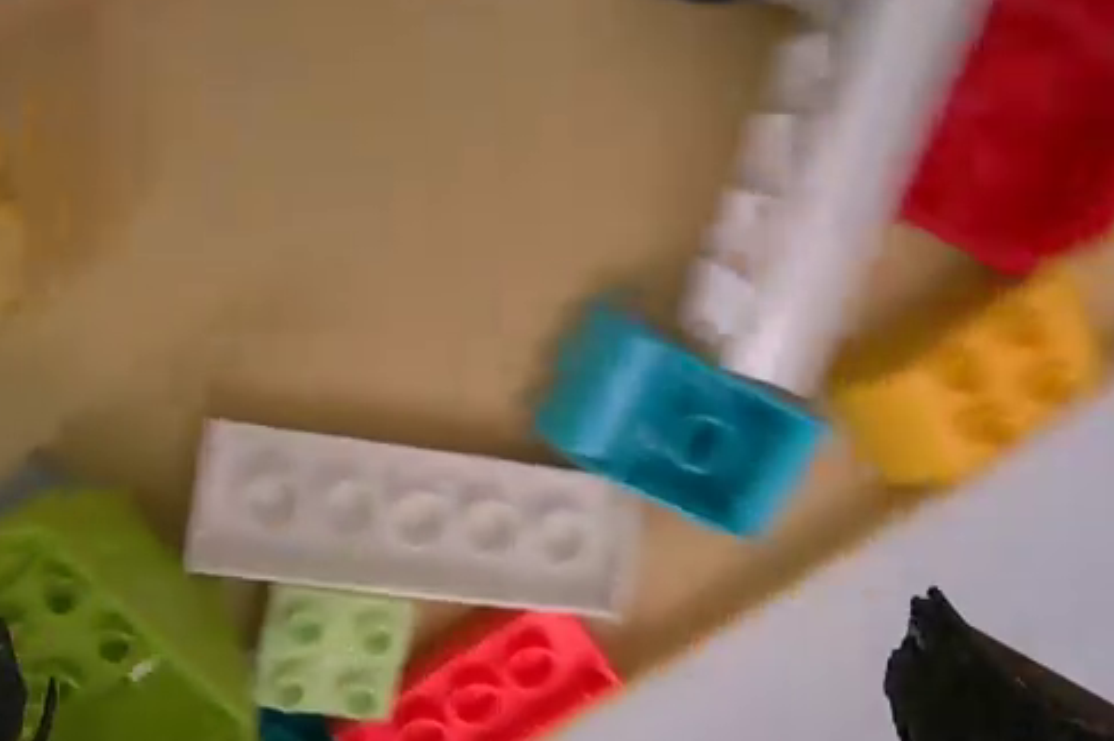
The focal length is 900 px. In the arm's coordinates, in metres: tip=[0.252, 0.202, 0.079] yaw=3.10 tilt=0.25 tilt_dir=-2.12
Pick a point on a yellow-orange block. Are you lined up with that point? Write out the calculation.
Yellow-orange block: pixel (975, 385)
Spot straight below the gripper: (387, 381)
Offset right in the picture ≈ 0.129 m
Offset up in the picture ≈ -0.001 m
Picture right, in the arm's axes = (cos(yaw), sin(yaw)) = (cos(3.10), sin(3.10)) = (-0.999, 0.042)
Picture up, in the arm's axes = (-sin(yaw), cos(yaw)) = (-0.042, -0.999)
Move = offset right × picture right + offset up × picture up = 0.129 × (-0.999, 0.042) + (-0.001) × (-0.042, -0.999) = (-0.129, 0.006) m
Goal = tip + move = (0.252, 0.202) + (-0.129, 0.006) = (0.123, 0.208) m
Length of the move = √((-0.129)² + 0.006²) = 0.129 m
Lined up (within 0.02 m)? 0.129 ≥ 0.02, so no
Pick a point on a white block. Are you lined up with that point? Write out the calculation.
White block: pixel (408, 518)
Spot straight below the gripper: (387, 381)
Offset right in the picture ≈ 0.003 m
Offset up in the picture ≈ -0.028 m
Picture right, in the arm's axes = (cos(yaw), sin(yaw)) = (cos(3.10), sin(3.10)) = (-0.999, 0.042)
Picture up, in the arm's axes = (-sin(yaw), cos(yaw)) = (-0.042, -0.999)
Move = offset right × picture right + offset up × picture up = 0.003 × (-0.999, 0.042) + (-0.028) × (-0.042, -0.999) = (-0.002, 0.028) m
Goal = tip + move = (0.252, 0.202) + (-0.002, 0.028) = (0.250, 0.230) m
Length of the move = √((-0.002)² + 0.028²) = 0.028 m
Lined up (within 0.02 m)? 0.028 ≥ 0.02, so no
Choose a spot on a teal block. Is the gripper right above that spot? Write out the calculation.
Teal block: pixel (678, 415)
Spot straight below the gripper: (387, 381)
Offset right in the picture ≈ 0.061 m
Offset up in the picture ≈ -0.005 m
Picture right, in the arm's axes = (cos(yaw), sin(yaw)) = (cos(3.10), sin(3.10)) = (-0.999, 0.042)
Picture up, in the arm's axes = (-sin(yaw), cos(yaw)) = (-0.042, -0.999)
Move = offset right × picture right + offset up × picture up = 0.061 × (-0.999, 0.042) + (-0.005) × (-0.042, -0.999) = (-0.061, 0.008) m
Goal = tip + move = (0.252, 0.202) + (-0.061, 0.008) = (0.191, 0.210) m
Length of the move = √((-0.061)² + 0.008²) = 0.062 m
Lined up (within 0.02 m)? 0.062 ≥ 0.02, so no
